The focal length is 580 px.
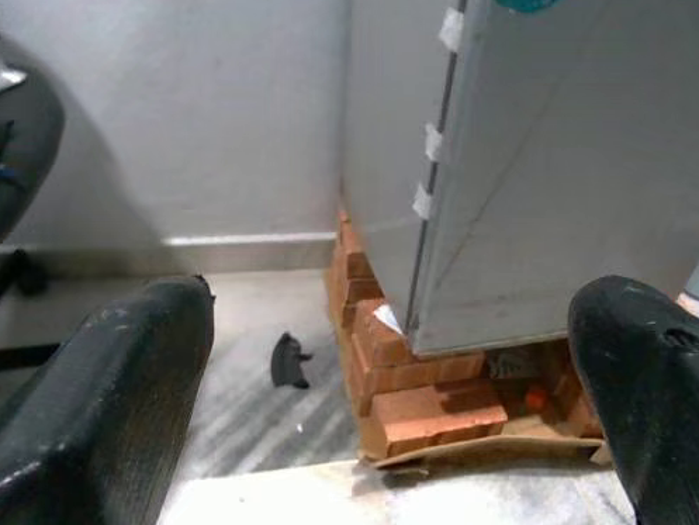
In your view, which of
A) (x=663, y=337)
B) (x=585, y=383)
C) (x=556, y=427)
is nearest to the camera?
(x=663, y=337)

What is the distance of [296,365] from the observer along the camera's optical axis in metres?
1.051

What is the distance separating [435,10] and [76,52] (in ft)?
2.089

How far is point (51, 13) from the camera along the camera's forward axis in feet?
2.926

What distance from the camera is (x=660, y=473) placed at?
0.240ft

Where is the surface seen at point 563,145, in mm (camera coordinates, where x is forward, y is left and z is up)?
(619, -233, 127)

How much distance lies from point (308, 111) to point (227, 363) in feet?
1.591

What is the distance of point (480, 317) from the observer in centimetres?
77.6

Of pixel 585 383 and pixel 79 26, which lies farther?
pixel 79 26

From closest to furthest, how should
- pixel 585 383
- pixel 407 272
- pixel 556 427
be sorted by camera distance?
1. pixel 585 383
2. pixel 407 272
3. pixel 556 427

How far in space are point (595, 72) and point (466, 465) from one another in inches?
24.60

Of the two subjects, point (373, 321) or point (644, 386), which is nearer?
point (644, 386)

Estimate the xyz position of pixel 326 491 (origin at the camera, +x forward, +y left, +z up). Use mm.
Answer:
(868, 35, -353)

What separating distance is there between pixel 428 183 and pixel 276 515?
537 mm

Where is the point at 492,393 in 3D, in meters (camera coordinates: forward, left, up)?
(0.944, -0.239, -0.219)

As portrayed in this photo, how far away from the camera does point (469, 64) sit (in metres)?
0.541

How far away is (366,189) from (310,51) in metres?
0.263

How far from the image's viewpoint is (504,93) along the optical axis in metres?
0.561

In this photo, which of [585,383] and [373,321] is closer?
[585,383]

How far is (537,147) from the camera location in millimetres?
612

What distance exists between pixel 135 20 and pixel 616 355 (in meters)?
0.996

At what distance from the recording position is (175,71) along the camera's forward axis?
38.16 inches

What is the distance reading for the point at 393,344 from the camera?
2.843 ft
